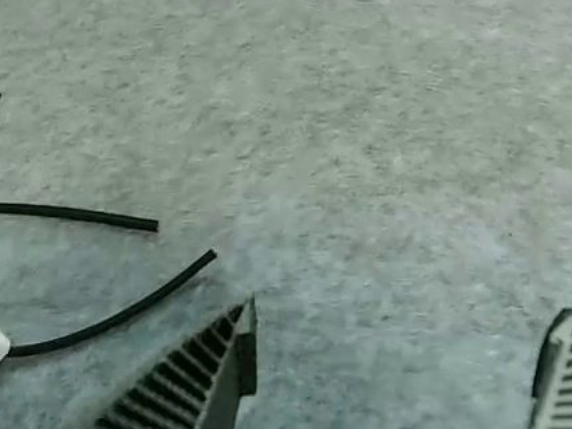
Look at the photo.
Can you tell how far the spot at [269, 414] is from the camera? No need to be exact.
19 cm.
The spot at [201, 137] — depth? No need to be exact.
28 cm.
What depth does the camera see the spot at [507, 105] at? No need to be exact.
29 cm.
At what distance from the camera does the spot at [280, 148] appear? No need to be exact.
28 cm.
